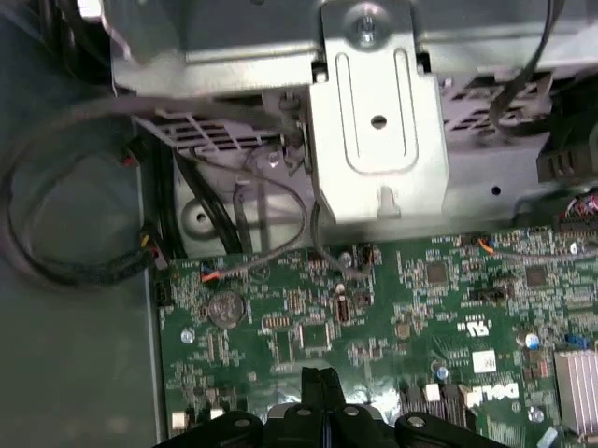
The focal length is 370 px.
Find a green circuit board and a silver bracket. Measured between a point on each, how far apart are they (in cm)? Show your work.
Green circuit board: at (443, 307), depth ≈ 21.3 cm
Silver bracket: at (378, 145), depth ≈ 13.5 cm
Gap in the image plane ≈ 9.4 cm
Depth gap = 21.3 − 13.5 = 7.8 cm
Distance = √(gap in the image plane² + depth gap²) = √(9.4² + 7.8²) = 12.2 cm
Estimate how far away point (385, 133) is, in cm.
13.5
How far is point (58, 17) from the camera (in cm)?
12.6
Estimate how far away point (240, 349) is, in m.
0.212
